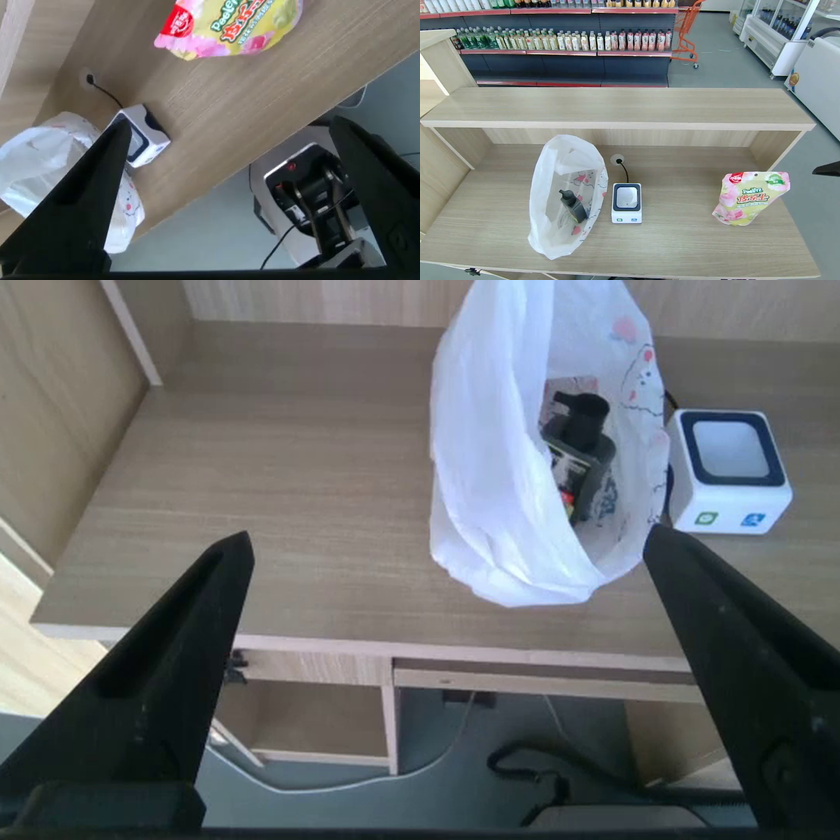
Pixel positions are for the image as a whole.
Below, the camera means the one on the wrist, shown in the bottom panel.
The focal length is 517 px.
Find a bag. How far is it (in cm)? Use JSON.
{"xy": [514, 450], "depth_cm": 35.6}
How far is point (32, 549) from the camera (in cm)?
47.6
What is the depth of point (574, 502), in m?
0.461
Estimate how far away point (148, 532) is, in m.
0.483
